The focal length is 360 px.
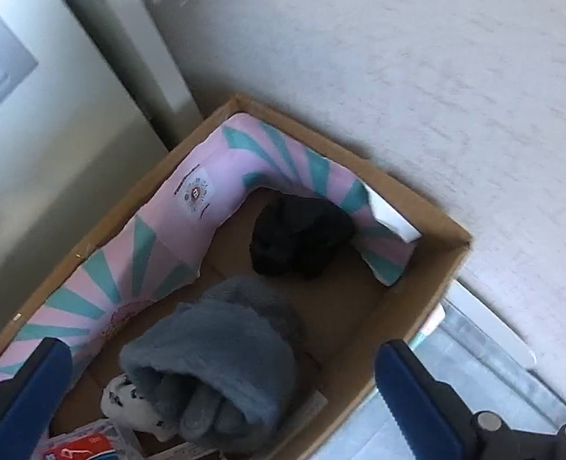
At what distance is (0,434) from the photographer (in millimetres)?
53

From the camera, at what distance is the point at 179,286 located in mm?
292

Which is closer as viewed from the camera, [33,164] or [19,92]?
[19,92]

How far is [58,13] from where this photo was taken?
181mm

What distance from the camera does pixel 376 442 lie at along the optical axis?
634 mm

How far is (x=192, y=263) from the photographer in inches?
11.47

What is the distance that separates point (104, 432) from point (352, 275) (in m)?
0.23

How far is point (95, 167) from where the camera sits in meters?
0.28

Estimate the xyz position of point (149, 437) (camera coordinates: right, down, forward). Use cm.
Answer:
(-9.9, 16.4, 23.7)

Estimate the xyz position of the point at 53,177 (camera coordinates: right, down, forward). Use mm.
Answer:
(-184, -44, 249)

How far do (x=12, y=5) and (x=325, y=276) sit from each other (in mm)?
303

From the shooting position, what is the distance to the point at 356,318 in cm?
27.6

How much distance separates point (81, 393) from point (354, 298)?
0.25 m

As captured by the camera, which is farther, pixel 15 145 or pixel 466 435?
pixel 15 145

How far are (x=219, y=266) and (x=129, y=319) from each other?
3.55 inches

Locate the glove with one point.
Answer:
[220,357]

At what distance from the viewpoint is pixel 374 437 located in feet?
2.10

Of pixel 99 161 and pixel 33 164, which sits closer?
pixel 33 164
